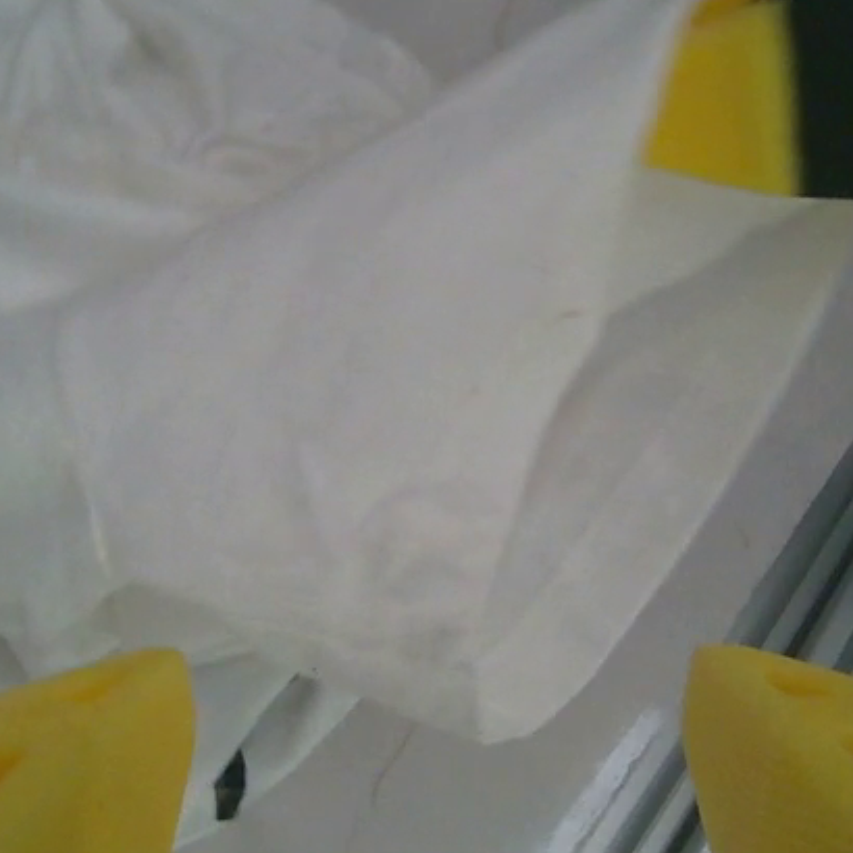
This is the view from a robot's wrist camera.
- Euclidean distance to the white cloth seen at column 390, row 427 from fingertips (millimeters): 67
